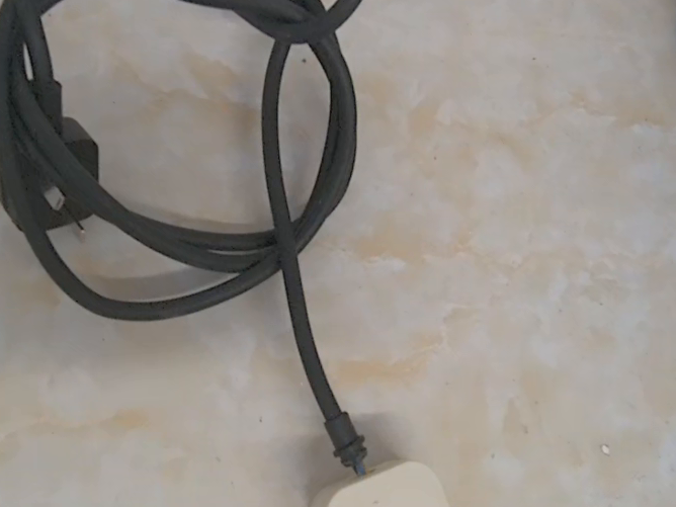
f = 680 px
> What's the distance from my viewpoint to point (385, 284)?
around 28.9 cm
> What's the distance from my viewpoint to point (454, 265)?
around 29.9 cm
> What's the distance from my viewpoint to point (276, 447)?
around 26.1 cm
